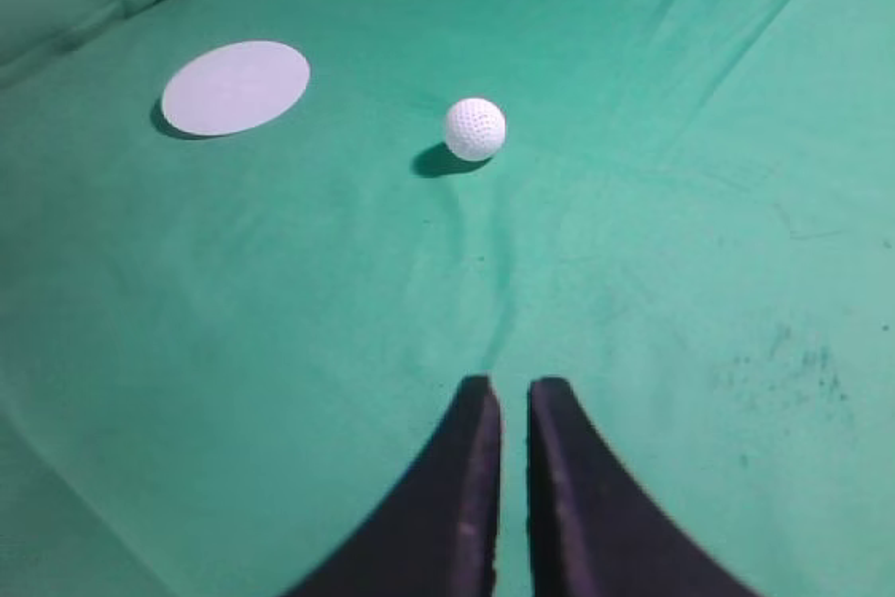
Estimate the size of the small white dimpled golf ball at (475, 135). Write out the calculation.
True span ≈ 4.0 cm
Opposite edges: (475, 97), (475, 161)
Span in the image = 161 - 97 = 64 px
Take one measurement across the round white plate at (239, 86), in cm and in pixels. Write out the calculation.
True span ≈ 12.0 cm
Opposite edges: (162, 106), (309, 69)
Span in the image = sqrt((309 - 162)^2 + (106 - 69)^2) = 152 px
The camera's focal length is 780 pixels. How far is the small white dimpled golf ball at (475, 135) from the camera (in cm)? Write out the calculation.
Distance from the camera = focal length * true span / span in the image = 780 * 4.0 / 64 = 48.8 cm
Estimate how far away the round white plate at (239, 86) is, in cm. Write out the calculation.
Distance from the camera = focal length * true span / span in the image = 780 * 12.0 / 152 = 61.6 cm
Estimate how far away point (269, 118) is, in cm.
60.2
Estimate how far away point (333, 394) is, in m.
0.387
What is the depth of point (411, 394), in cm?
37.7
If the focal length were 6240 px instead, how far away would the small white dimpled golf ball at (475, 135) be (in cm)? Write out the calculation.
Distance from the camera = focal length * true span / span in the image = 6240 * 4.0 / 64 = 390.0 cm
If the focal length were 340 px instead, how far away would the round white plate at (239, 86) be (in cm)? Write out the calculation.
Distance from the camera = focal length * true span / span in the image = 340 * 12.0 / 152 = 26.8 cm
